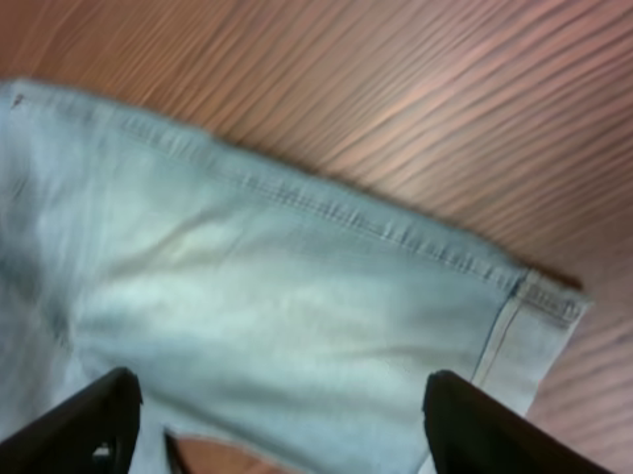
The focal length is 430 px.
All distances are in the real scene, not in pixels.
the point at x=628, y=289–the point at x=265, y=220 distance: 0.21 m.
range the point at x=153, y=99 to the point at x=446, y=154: 0.21 m.
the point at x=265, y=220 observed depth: 0.30 m.
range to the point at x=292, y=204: 0.29 m.
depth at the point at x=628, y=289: 0.23 m.
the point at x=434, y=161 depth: 0.25 m.
